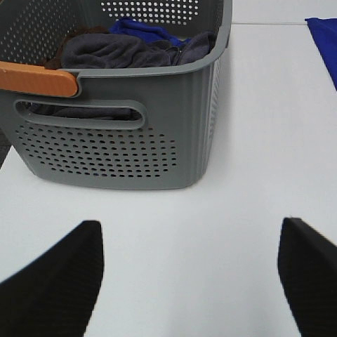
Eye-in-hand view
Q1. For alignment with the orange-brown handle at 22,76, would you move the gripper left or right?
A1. Left

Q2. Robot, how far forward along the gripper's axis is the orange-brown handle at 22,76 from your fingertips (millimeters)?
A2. 185 millimeters

